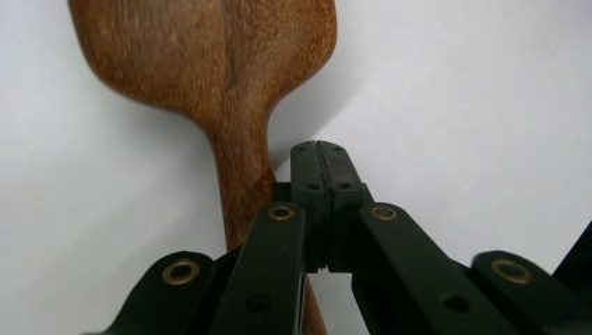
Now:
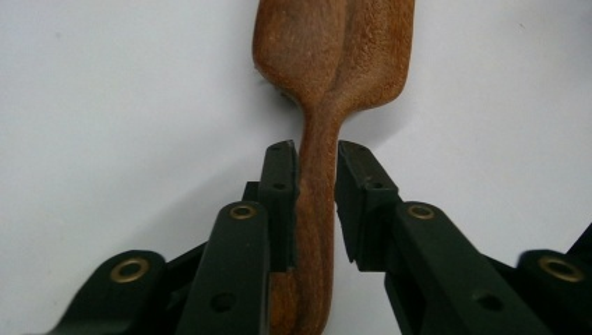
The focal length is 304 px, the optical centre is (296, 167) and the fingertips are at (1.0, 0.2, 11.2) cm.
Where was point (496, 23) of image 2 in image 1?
out of view
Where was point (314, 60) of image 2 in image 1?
[186, 47]
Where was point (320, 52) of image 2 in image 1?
[190, 29]
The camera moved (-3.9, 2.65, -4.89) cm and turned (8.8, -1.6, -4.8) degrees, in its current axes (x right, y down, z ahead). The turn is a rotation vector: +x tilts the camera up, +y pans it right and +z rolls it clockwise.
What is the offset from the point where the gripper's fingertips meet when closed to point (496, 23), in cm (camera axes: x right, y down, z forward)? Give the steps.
Match in image 1: out of view, so can't triangulate
Depth ≈ 22.1 cm
Right of the camera ≈ 14.7 cm
Down from the camera ≈ -10.7 cm
From the fingertips = (right, down, depth) - fingertips = (14.7, -10.7, 22.1) - (1.0, 0.2, 11.2) = (13.7, -10.9, 10.9) cm
Would the fingertips close on that exact spot? no
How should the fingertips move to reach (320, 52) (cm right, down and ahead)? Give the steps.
Match in image 1: (190, 29)
Lens distortion: small
Corrected for the turn = (190, 29) rotated by (-8.8, 1.6, 4.8) degrees = (214, 76)
Shift in x = 214 - 320 = -106 px
Pixels from centre = 214 - 296 = -82 px
Depth = (focal length · move right - pixels from centre · move ahead) / shift = (304 · (-3.9) - (-82) · (-4.89)) / (-106) = (-1185.6 - 400.98) / (-106) = -1586.58 / (-106) = 15.0 cm
Right of the camera = (x - centre x) · depth / focal length = (320 - 296) · 15.0 / 304 = 1.2 cm
Down from the camera = (y - centre y) · depth / focal length = (52 - 167) · 15.0 / 304 = -5.7 cm
From the fingertips = (right, down, depth) - fingertips = (1.2, -5.7, 15.0) - (1.0, 0.2, 11.2) = (0.2, -5.9, 3.8) cm
Would the fingertips close on that exact spot? no
